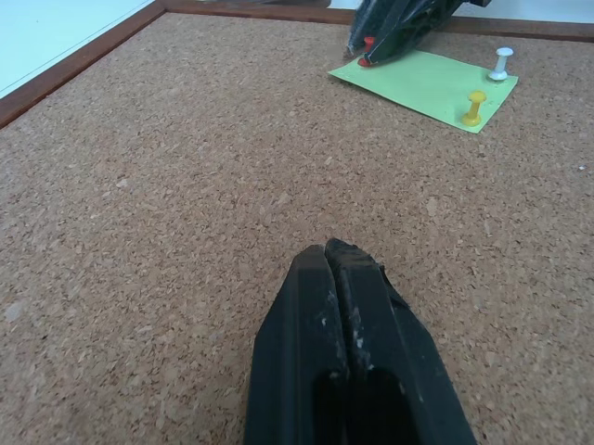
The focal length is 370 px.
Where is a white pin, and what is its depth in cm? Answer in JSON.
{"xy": [497, 74], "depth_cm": 16.6}
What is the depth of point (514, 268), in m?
0.104
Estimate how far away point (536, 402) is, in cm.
8.1
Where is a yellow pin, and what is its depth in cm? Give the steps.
Pixel: (471, 120)
Edge pixels: (469, 125), (480, 90)
Apparent size = √((480 − 469)² + (125 − 90)²) = 37 px
Physical size ≈ 1.4 cm
Distance from the camera = focal length × physical size / apparent size = 370 × 1.4 / 37 = 14.0 cm
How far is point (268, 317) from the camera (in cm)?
7.9
